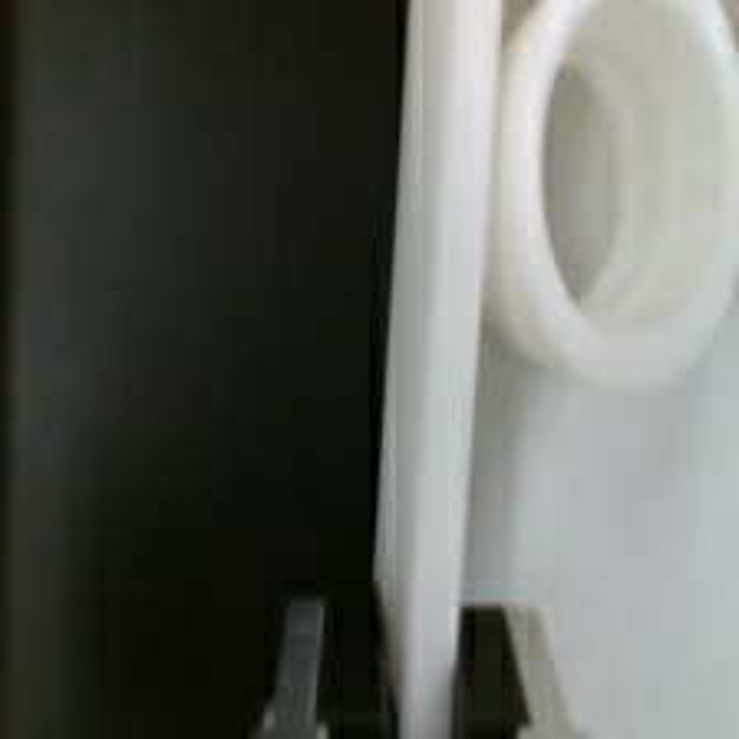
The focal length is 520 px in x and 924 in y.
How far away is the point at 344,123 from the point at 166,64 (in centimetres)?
3.3

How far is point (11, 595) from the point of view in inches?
3.83

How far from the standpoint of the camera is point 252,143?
98 mm

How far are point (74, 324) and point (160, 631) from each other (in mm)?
36

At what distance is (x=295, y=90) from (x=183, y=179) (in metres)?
0.02

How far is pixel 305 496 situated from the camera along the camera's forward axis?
0.10 m

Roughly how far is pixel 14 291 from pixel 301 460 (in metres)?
0.06

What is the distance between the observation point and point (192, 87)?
0.10m

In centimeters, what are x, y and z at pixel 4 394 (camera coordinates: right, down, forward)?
(-6.8, 0.3, 9.6)

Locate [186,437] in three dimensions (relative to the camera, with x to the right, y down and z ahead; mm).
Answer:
(-36, 8, 100)

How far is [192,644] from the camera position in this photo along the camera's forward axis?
4.00 inches

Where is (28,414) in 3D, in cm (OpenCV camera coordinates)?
(-6.4, 0.5, 9.7)

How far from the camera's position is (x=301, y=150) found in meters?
0.10

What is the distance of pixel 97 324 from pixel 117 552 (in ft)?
0.08

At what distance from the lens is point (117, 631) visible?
100mm

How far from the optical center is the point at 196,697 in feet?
0.34

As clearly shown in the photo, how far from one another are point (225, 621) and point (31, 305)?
0.05 metres

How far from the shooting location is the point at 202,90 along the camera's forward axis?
0.10 meters
